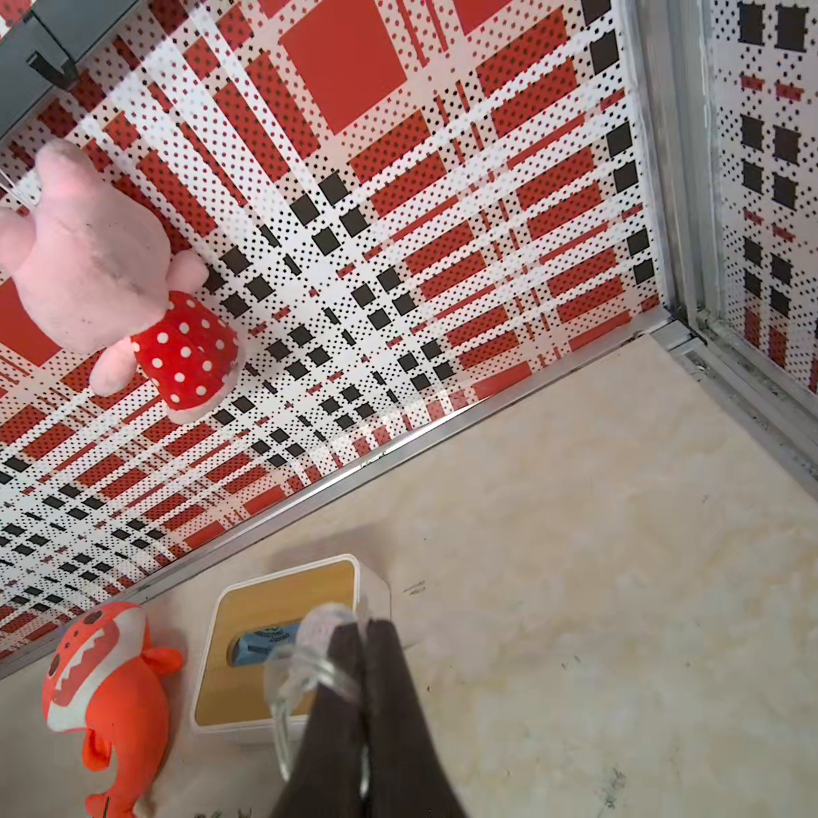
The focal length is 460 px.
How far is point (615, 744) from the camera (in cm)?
30.1
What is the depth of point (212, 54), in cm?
32.4
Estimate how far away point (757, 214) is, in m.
0.361
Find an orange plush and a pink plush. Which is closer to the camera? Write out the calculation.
Orange plush: pixel (103, 694), depth: about 48.3 cm
Pink plush: pixel (103, 285), depth: about 31.7 cm
Depths: 31.7 < 48.3
Closer to the camera: pink plush
